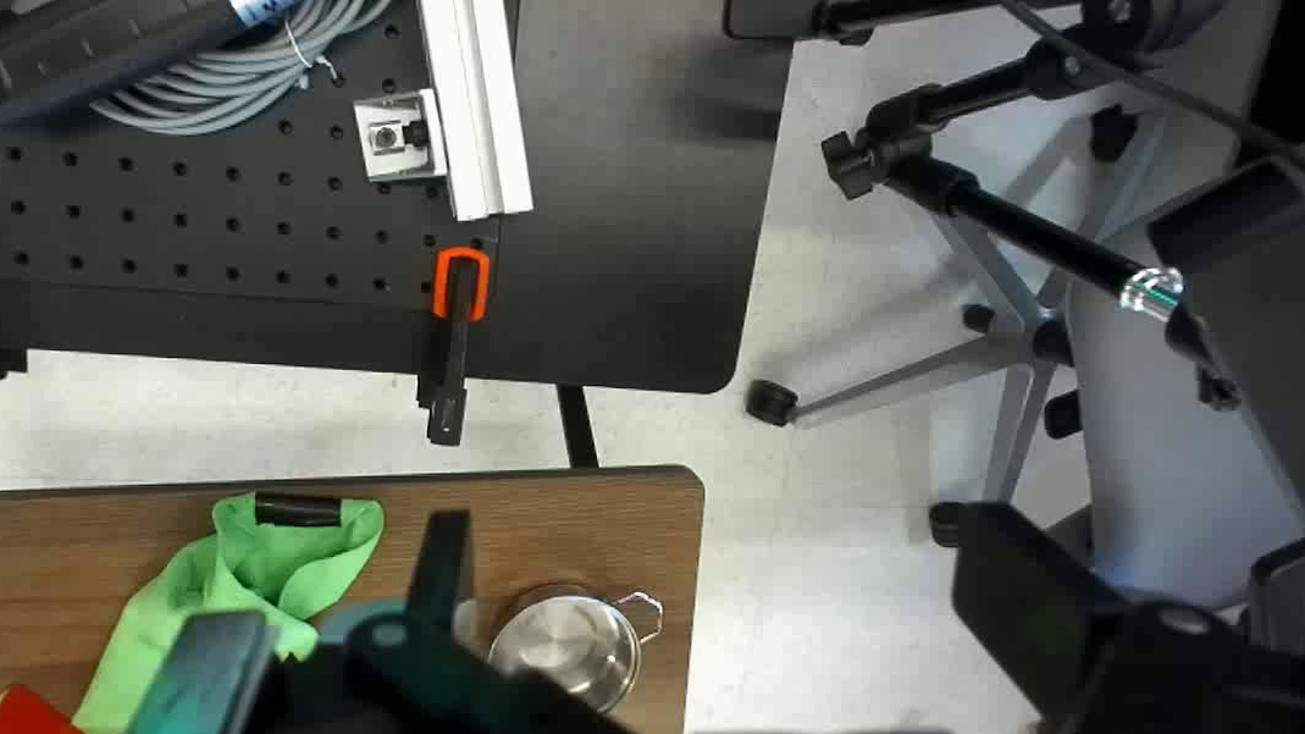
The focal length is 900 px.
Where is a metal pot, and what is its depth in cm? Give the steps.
Location: (569, 647)
Edges: (513, 608), (639, 659)
Span in pixels = √((639 − 513)² + (659 − 608)²) = 136 px
Actual span ≈ 8.9 cm
Distance = focal length × actual span / span in pixels = 900 × 8.9 / 136 = 58.9 cm
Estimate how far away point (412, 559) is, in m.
0.560
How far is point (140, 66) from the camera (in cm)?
41.4
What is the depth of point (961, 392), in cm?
136.6
